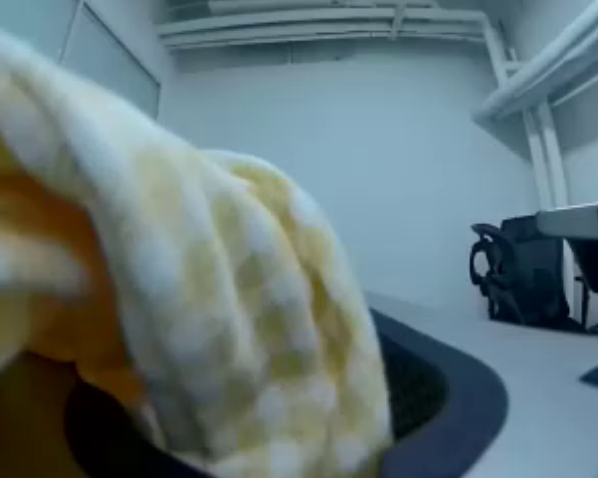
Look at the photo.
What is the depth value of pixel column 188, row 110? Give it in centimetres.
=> About 243.8 cm from the camera.
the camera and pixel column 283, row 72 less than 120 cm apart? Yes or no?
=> no
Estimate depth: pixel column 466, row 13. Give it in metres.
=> The depth is 1.883 m.
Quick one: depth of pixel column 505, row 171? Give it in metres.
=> Depth: 2.373 m.
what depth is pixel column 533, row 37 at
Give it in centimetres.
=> It's roughly 176.9 cm from the lens.
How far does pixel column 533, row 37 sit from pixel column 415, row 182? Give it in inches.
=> Looks like 61.0 in.
